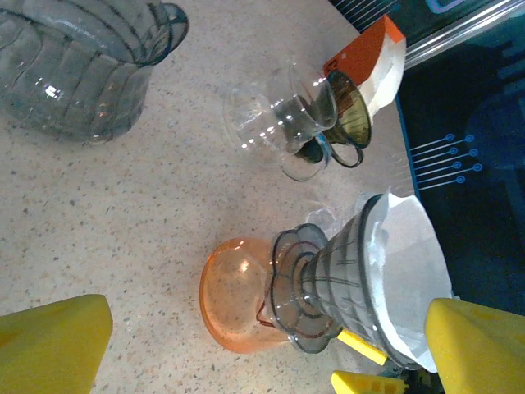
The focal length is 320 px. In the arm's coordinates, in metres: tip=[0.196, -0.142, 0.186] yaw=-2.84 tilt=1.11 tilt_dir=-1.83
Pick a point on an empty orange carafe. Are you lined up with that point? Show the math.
Empty orange carafe: at (234, 291)
Where the gripper would land if it went straight down: (70, 317)
Gap right in the image ≈ 0.139 m
Gap up in the image ≈ 0.027 m
Image right, in the arm's axes = (cos(yaw), sin(yaw)) = (cos(-2.84), sin(-2.84)) = (-0.955, -0.297)
Image up, in the arm's axes = (-sin(yaw), cos(yaw)) = (0.297, -0.955)
Move = gap right × image right + gap up × image up = 0.139 × (-0.955, -0.297) + 0.027 × (0.297, -0.955) = (-0.125, -0.067) m
Goal = tip + move = (0.196, -0.142) + (-0.125, -0.067) = (0.071, -0.209) m
Distance to move = √((-0.125)² + (-0.067)²) = 0.142 m
Lined up (within 0.02 m)? 0.142 ≥ 0.02, so no
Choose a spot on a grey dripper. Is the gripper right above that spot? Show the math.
Grey dripper: at (344, 275)
Where the gripper would land if it went straight down: (70, 317)
Gap right in the image ≈ 0.090 m
Gap up in the image ≈ 0.023 m
Image right, in the arm's axes = (cos(yaw), sin(yaw)) = (cos(-2.84), sin(-2.84)) = (-0.955, -0.297)
Image up, in the arm's axes = (-sin(yaw), cos(yaw)) = (0.297, -0.955)
Move = gap right × image right + gap up × image up = 0.090 × (-0.955, -0.297) + 0.023 × (0.297, -0.955) = (-0.079, -0.049) m
Goal = tip + move = (0.196, -0.142) + (-0.079, -0.049) = (0.117, -0.191) m
Distance to move = √((-0.079)² + (-0.049)²) = 0.093 m
Lined up (within 0.02 m)? 0.093 ≥ 0.02, so no
